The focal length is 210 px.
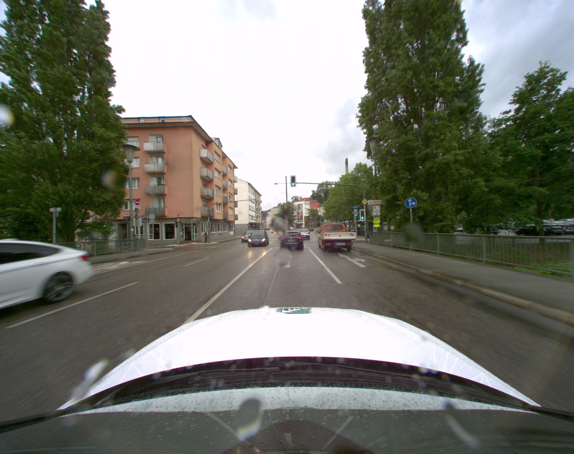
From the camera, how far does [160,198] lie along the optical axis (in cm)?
2991

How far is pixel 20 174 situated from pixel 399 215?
1150 inches

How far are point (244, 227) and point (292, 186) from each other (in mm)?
49263

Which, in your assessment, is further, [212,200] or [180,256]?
[212,200]

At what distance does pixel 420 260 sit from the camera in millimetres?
8789

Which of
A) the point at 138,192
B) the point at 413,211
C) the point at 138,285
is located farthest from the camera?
the point at 138,192

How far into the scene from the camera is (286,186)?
4200cm

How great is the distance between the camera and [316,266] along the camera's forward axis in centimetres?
852

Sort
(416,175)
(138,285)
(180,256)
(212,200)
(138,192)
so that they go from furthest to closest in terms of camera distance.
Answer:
1. (212,200)
2. (138,192)
3. (416,175)
4. (180,256)
5. (138,285)

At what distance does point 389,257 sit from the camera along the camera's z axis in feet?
32.1

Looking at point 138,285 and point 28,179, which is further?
point 28,179

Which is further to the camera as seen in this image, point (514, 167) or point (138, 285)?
point (514, 167)

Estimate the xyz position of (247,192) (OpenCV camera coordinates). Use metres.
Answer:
(-13.70, -10.31, 67.05)

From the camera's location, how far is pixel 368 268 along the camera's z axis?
26.3 feet

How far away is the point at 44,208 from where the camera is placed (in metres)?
16.5

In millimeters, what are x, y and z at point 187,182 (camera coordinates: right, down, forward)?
(-14183, -5793, 29391)

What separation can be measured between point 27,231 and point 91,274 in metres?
20.0

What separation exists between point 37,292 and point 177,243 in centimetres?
2720

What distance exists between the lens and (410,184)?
60.3 feet

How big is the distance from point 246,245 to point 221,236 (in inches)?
798

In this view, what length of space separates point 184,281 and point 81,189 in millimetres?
18554

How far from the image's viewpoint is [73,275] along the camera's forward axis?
17.4 feet

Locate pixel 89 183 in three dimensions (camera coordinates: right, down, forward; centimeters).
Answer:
(-1701, -349, 1816)
